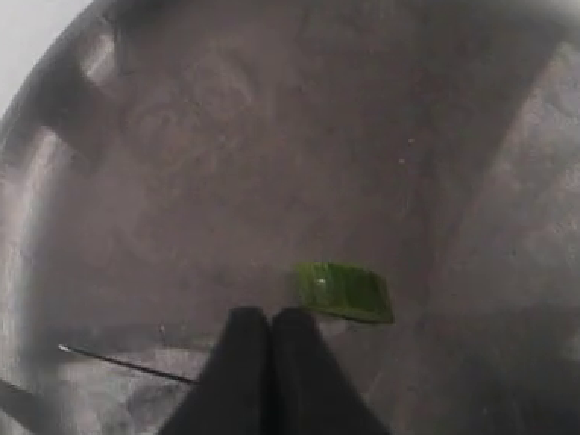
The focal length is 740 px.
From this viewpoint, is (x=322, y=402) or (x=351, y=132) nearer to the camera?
(x=322, y=402)

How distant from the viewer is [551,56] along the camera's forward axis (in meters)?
0.251

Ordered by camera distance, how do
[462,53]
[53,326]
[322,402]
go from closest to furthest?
[322,402]
[53,326]
[462,53]

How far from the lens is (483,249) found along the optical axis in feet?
0.769

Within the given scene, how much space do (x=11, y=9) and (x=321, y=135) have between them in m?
0.108

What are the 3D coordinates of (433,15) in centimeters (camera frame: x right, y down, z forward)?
(4.8, -6.7, 24.8)

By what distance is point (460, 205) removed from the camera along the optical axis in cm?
23.6

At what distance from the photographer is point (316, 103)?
23.6cm

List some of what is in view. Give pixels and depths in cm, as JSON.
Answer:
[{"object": "plate", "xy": [126, 123], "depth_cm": 22.5}]

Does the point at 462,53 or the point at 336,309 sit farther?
the point at 462,53

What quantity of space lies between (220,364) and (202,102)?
145 mm

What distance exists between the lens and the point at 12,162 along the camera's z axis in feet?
0.706

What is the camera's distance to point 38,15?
0.235 m

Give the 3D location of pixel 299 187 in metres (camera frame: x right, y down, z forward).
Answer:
(0.003, -0.009, 0.230)

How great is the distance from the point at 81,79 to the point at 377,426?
6.60 inches

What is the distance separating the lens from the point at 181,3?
23.0cm

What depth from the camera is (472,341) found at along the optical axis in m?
0.229

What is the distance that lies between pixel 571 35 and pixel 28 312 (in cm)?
19.4
